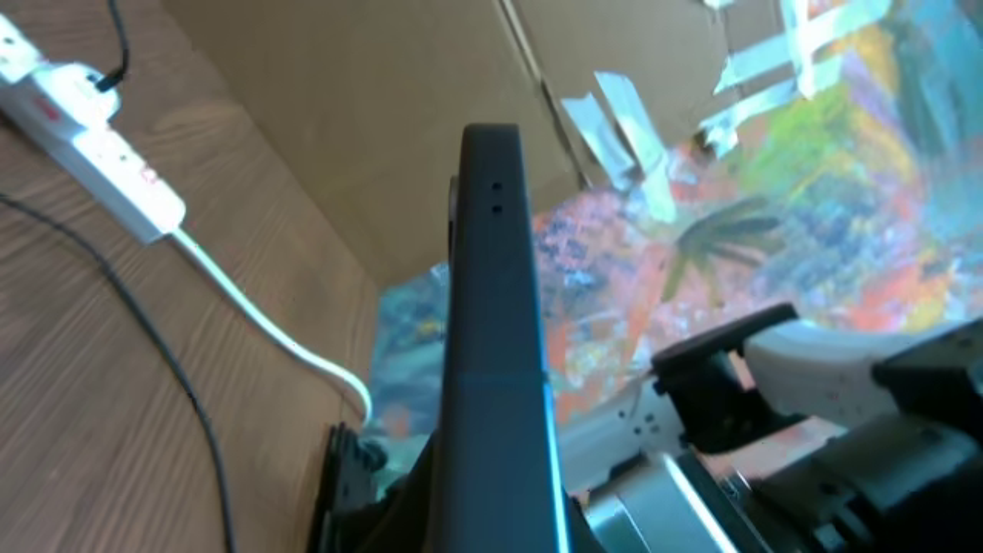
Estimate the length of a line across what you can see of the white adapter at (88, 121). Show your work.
Real size ≈ 7.3 cm
Edge pixels: (53, 159), (116, 93)
Size in the image = √((116 − 53)² + (159 − 93)²) = 91 px
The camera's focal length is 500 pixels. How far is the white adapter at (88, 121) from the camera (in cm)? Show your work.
Distance = focal length × real size / size in the image = 500 × 7.3 / 91 = 40.1 cm
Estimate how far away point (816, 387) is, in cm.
30.6
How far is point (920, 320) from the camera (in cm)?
123.6
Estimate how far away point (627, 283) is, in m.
1.068
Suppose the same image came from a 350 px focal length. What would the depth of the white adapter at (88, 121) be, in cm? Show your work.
Distance = focal length × real size / size in the image = 350 × 7.3 / 91 = 28.1 cm
